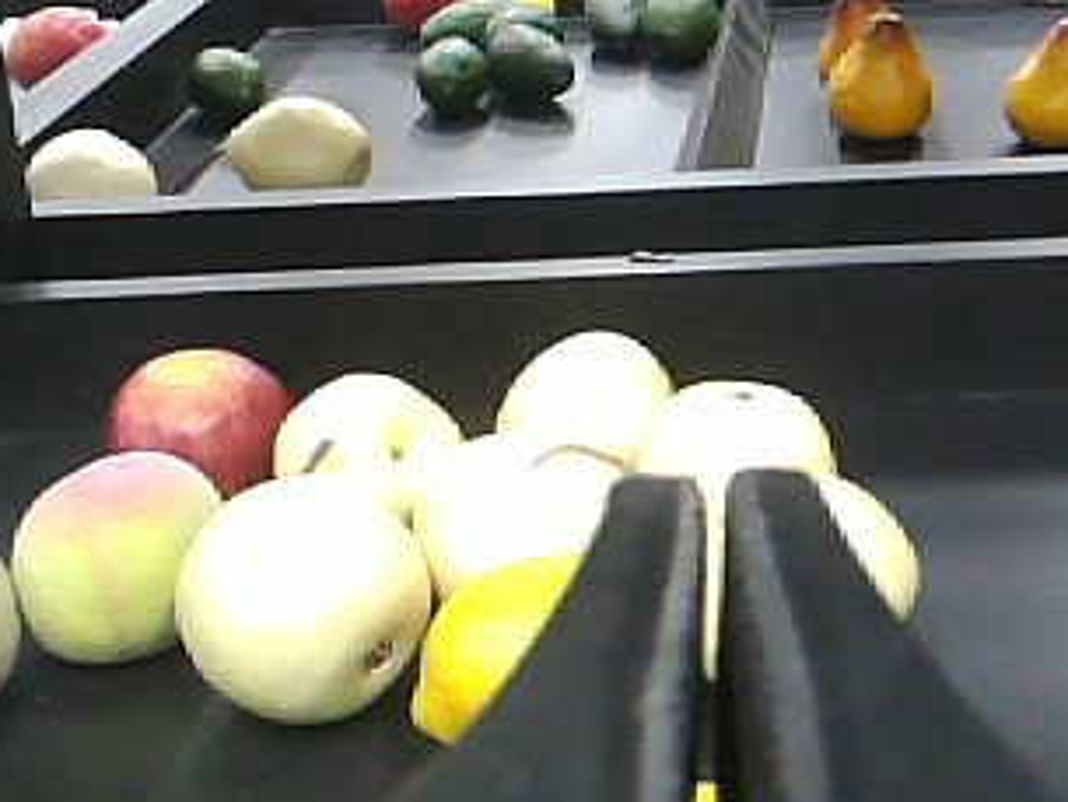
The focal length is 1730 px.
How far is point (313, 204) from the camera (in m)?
0.924
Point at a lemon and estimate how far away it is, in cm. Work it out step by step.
Location: (491, 621)
Edge pixels: (417, 722), (535, 557)
Span in the image = √((535 − 417)² + (722 − 557)²) = 203 px
Real span ≈ 6.5 cm
Distance from the camera = focal length × real span / span in the image = 1730 × 6.5 / 203 = 55.4 cm
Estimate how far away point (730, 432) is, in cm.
66.3
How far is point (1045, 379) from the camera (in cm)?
83.6
